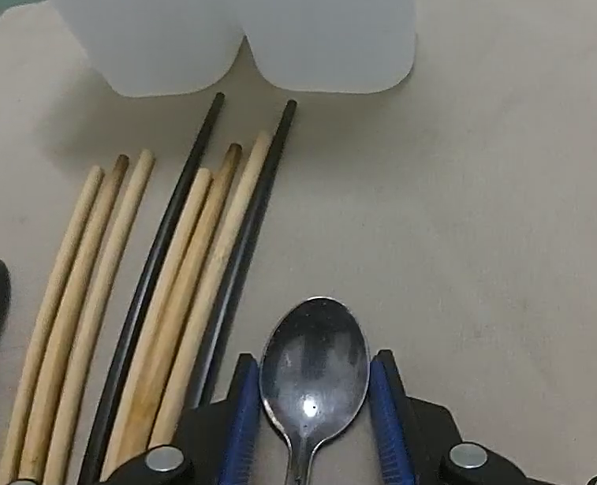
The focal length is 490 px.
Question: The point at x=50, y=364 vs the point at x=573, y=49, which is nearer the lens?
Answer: point at x=50, y=364

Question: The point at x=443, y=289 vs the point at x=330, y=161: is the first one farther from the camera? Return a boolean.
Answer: false

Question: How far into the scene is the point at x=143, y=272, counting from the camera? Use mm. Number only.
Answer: 153

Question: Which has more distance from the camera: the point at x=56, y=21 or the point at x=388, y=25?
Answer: point at x=56, y=21

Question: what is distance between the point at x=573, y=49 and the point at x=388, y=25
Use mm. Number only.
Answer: 95

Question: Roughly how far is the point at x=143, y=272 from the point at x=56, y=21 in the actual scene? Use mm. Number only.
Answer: 242

